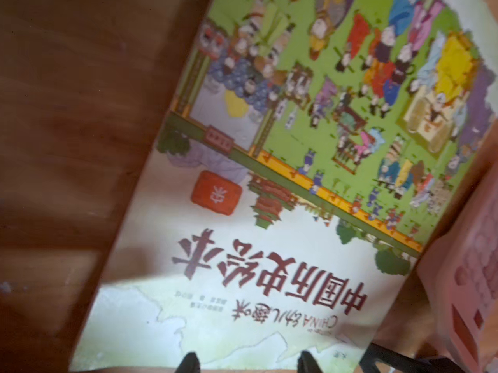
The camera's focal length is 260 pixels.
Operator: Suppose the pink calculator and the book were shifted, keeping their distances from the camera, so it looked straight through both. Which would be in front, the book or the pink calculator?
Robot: the book
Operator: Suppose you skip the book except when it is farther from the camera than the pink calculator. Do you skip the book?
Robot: yes
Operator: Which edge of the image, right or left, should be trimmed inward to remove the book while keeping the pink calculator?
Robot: left
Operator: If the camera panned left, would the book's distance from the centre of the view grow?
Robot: yes
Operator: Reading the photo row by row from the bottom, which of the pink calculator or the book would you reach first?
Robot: the pink calculator
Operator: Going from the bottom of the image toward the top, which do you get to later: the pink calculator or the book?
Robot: the book
